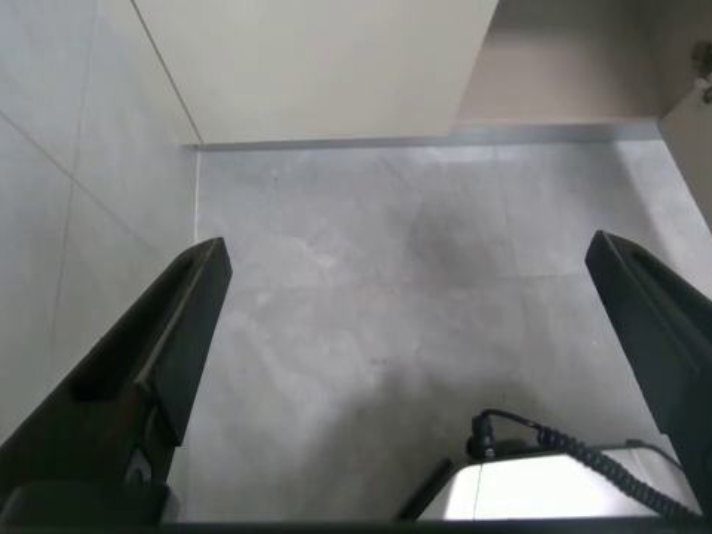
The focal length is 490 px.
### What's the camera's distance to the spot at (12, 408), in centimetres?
about 35.0 centimetres

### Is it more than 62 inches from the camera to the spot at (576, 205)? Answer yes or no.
no

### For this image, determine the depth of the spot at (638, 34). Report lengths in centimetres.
about 84.1 centimetres

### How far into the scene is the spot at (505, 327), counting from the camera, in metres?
about 0.813 metres

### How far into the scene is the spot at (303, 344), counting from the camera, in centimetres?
about 79.2 centimetres

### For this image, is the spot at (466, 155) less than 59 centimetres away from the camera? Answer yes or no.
no

